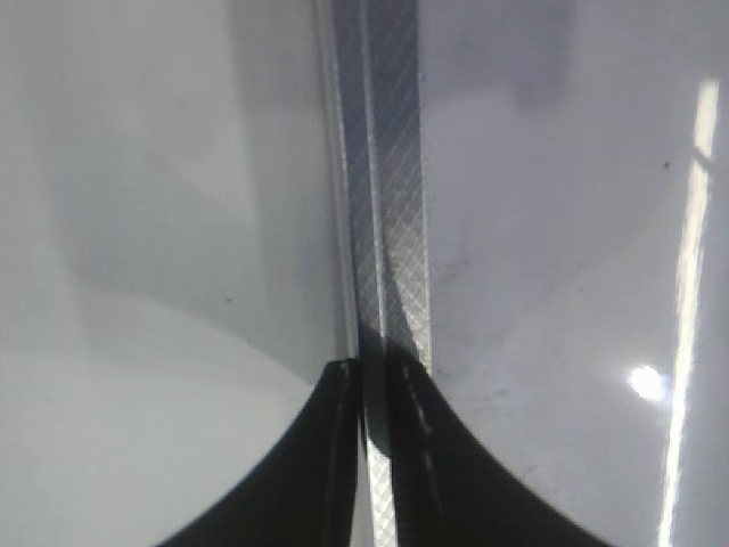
dist the surface at (x=521, y=47) to the surface at (x=165, y=413)? Use cm.
That's roughly 10.2 centimetres.
i need the depth for the surface at (x=165, y=413)
Use cm.
Somewhere near 11.8 centimetres.
Check whether the distance from the camera to the surface at (x=639, y=97) exceeds 30 centimetres. True or false?
false
For the surface at (x=379, y=54) and the surface at (x=644, y=368), whose distance to the camera is larger?
Probably the surface at (x=644, y=368).
Give the depth of the surface at (x=521, y=47) relative to the camera. Use cm.
Somewhere near 10.6 centimetres.
The surface at (x=140, y=149) to the surface at (x=644, y=368), how far? Use cm.
Roughly 12.2 centimetres.
